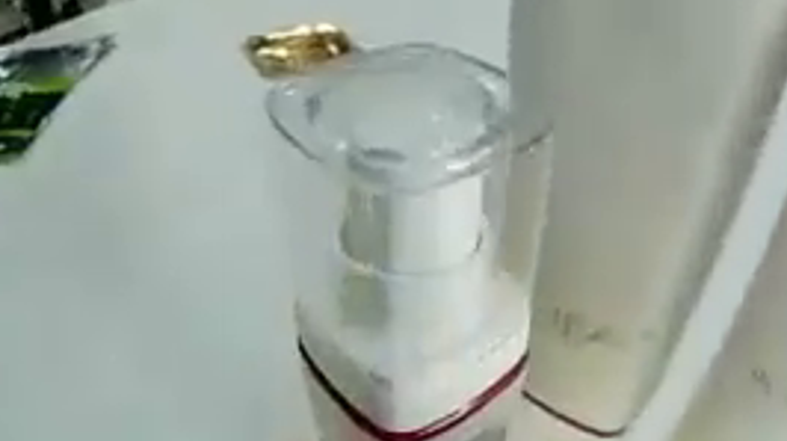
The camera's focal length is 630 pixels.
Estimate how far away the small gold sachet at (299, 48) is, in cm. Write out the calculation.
True span ≈ 6.4 cm
Endpoints: (248, 62), (346, 37)
Apparent span = √((346 − 248)² + (62 − 37)²) = 101 px
Depth = focal length × true span / apparent span = 630 × 6.4 / 101 = 39.9 cm
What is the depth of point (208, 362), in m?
0.19
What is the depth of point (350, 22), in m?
0.41
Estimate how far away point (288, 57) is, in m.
0.37
